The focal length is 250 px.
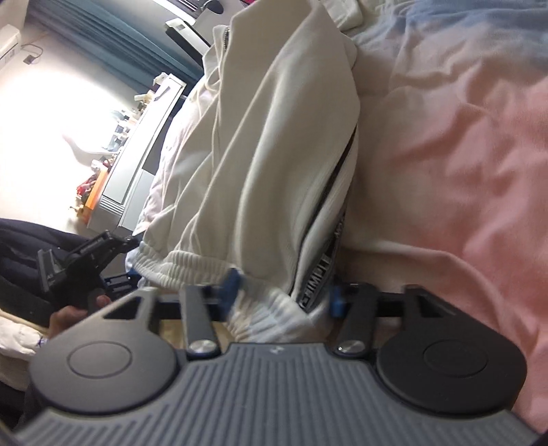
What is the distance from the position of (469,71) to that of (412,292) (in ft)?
0.610

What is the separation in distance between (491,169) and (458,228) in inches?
1.68

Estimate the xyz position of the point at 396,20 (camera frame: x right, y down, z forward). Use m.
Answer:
(0.151, -0.252, 0.230)

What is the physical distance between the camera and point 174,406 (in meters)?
0.036

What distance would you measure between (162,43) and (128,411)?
94.24 inches

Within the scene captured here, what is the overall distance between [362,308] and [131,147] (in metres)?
1.654

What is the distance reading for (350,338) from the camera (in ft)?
0.200

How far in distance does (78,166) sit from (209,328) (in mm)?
2010

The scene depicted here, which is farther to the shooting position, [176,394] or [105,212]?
[105,212]

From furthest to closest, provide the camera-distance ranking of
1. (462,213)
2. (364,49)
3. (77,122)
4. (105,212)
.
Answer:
(77,122) → (105,212) → (364,49) → (462,213)

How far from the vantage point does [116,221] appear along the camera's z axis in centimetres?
117.5

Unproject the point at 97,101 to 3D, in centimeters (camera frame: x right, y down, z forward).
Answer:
(-160.5, -101.2, 165.7)

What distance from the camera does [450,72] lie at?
154mm

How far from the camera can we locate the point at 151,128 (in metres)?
1.490

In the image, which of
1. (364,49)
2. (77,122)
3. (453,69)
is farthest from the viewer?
(77,122)

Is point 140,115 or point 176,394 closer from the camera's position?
point 176,394

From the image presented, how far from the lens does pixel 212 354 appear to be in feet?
0.180

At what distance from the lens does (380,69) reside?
213 mm

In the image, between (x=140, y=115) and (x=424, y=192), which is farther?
(x=140, y=115)

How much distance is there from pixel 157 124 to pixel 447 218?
179.9 centimetres

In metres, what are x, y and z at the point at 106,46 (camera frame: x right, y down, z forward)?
(-1.505, -1.474, 1.450)

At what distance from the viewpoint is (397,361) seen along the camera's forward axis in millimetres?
48

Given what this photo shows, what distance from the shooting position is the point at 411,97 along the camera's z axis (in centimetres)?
17.2
